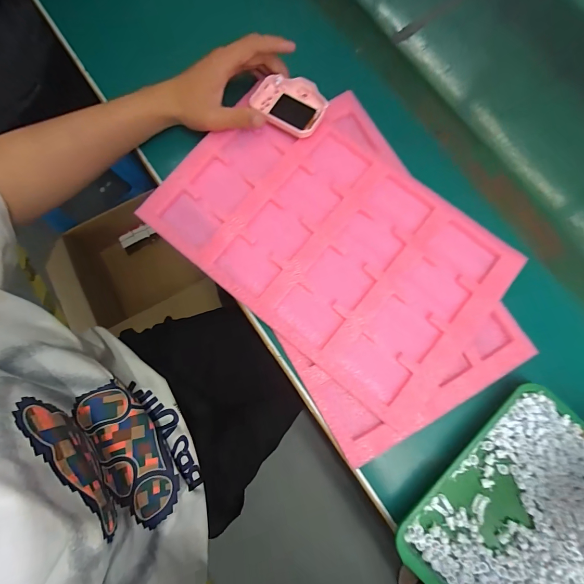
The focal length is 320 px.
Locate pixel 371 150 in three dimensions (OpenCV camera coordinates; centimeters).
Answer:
(9.3, -16.5, 37.0)

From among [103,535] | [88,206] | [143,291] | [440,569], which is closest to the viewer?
[103,535]

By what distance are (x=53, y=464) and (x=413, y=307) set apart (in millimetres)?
347

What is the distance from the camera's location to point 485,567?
0.30 m

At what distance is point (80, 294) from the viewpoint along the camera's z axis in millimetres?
1016

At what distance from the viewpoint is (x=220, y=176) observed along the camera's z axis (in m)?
0.37

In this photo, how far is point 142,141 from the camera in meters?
0.39

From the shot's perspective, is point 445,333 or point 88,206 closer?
point 445,333

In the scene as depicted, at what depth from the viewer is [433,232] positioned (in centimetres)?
35.0

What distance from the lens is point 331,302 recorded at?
1.112 ft

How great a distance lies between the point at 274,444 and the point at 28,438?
0.40 m

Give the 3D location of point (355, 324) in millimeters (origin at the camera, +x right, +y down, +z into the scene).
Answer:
(67, 34, 332)

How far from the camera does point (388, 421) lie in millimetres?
314

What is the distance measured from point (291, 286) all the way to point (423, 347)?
0.15 m

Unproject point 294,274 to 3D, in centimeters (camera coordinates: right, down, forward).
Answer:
(0.3, -1.9, 34.3)

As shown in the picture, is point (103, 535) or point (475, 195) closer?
point (103, 535)

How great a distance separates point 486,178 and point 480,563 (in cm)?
42.2

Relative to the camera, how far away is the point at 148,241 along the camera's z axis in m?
1.09

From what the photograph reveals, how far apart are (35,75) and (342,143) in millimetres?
651

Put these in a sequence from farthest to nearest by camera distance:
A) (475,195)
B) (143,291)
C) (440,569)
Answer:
(143,291) > (475,195) > (440,569)

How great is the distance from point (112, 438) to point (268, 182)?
0.35m

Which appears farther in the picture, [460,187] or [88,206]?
[88,206]

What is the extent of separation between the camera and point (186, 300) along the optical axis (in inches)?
35.61
